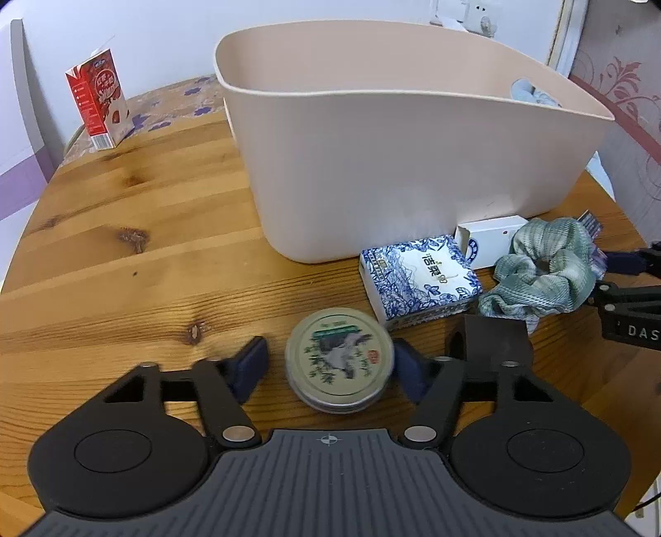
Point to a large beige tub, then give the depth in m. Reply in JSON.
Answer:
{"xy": [396, 165], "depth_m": 0.127}

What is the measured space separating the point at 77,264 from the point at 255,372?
7.98 inches

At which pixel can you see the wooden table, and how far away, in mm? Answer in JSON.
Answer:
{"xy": [124, 247], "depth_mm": 206}

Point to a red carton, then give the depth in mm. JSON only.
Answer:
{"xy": [98, 103], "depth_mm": 248}

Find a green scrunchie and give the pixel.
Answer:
(541,270)

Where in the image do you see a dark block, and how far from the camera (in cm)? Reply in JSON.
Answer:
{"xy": [493, 337], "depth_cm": 13.6}

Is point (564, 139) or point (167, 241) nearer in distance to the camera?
point (564, 139)

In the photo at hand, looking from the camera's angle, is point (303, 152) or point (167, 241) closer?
point (303, 152)

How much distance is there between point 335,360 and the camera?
0.132 m

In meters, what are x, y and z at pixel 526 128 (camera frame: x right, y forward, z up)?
(0.097, 0.119, 0.071)

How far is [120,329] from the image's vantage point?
0.166m

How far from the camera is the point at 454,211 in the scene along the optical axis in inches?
6.61

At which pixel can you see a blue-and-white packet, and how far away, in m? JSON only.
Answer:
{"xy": [422, 279], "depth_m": 0.165}

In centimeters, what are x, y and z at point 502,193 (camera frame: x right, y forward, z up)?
(10.7, 16.6, 4.9)

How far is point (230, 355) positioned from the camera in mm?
161

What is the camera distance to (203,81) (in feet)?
1.355

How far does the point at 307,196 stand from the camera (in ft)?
0.448

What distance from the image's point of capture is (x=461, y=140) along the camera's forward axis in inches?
4.72

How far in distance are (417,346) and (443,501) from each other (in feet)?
0.423

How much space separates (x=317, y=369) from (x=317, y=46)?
0.883 feet

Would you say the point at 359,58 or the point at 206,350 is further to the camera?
the point at 359,58

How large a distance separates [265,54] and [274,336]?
237 millimetres

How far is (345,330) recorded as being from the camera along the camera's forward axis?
0.458 feet
